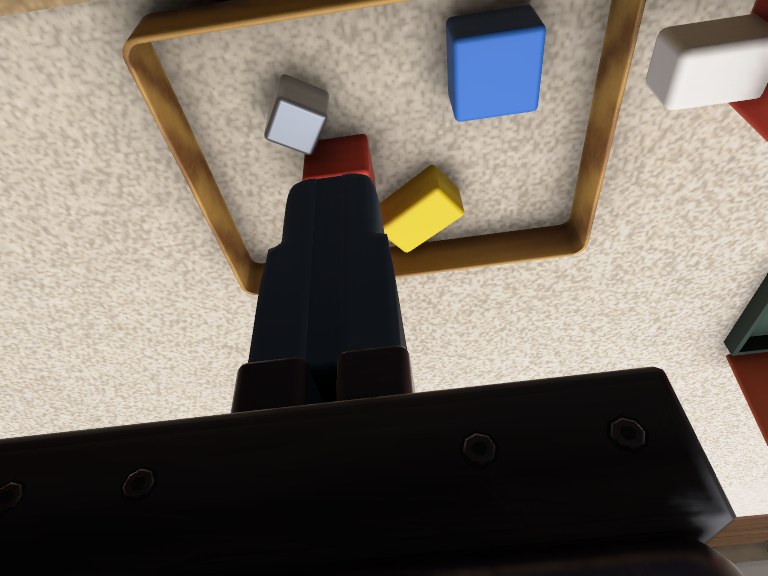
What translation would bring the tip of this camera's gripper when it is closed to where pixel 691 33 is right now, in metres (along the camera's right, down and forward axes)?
(0.131, -0.087, 0.069)

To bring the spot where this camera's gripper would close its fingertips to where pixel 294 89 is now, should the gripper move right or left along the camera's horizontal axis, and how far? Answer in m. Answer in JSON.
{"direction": "left", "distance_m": 0.037}

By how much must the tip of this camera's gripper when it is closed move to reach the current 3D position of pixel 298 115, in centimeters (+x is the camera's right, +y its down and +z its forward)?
(-3.4, -7.6, 13.2)

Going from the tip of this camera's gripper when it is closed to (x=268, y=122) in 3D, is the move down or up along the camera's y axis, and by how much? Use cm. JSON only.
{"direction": "up", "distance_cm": 7.4}

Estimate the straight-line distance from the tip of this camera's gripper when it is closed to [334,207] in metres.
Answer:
0.023

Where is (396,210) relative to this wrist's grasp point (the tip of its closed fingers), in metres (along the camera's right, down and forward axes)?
(0.018, -0.036, 0.191)

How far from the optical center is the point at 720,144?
0.320 m

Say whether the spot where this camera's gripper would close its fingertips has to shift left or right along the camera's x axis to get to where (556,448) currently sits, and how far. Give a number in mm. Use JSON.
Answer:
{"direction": "right", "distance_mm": 31}

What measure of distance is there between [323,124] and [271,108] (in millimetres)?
30

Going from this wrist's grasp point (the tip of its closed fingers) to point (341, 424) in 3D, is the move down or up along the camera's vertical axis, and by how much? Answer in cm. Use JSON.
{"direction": "down", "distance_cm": 3.1}

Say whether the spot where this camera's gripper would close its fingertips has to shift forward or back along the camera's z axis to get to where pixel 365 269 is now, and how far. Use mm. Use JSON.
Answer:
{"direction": "back", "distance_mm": 37}

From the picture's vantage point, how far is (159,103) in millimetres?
259

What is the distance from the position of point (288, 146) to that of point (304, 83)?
1.37 inches

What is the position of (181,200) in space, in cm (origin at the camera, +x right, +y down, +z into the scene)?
(-13.2, -5.7, 33.1)

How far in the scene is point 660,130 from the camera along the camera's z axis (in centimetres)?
31.0

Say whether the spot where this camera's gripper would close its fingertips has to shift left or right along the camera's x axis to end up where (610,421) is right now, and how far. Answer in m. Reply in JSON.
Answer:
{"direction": "right", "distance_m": 0.038}

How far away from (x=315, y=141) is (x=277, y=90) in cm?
3.2

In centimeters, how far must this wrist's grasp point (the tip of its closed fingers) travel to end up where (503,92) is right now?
16.8

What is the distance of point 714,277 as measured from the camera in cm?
41.7

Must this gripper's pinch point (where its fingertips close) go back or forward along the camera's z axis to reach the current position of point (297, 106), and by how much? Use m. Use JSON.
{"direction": "forward", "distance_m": 0.129}
